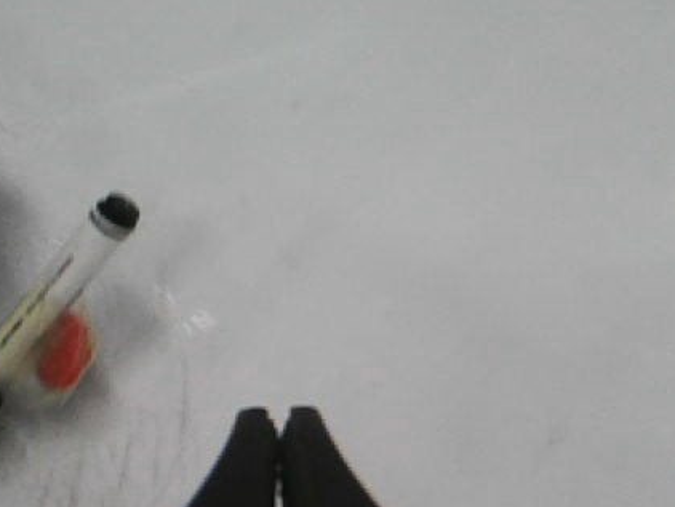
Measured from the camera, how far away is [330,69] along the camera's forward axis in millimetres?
334

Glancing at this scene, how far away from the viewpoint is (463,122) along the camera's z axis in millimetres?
306

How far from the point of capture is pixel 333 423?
0.28 meters

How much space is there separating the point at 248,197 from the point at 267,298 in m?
0.05

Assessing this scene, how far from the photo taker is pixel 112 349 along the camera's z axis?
32.6cm

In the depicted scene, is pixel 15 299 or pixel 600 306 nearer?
pixel 600 306

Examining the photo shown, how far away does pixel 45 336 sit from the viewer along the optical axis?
0.28m

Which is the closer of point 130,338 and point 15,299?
point 130,338

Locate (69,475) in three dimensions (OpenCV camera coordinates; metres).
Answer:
(-0.108, 0.090, 0.313)

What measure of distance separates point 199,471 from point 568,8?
0.23m

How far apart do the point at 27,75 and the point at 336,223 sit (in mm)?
195

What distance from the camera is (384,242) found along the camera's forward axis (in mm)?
301

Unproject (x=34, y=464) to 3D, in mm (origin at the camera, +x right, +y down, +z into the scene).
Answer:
(-126, 87, 320)

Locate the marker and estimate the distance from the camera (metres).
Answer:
[51, 304], 0.278 metres

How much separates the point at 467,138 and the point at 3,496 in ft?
0.78

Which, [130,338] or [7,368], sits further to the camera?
[130,338]

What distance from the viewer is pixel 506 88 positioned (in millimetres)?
305

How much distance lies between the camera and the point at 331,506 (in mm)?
84
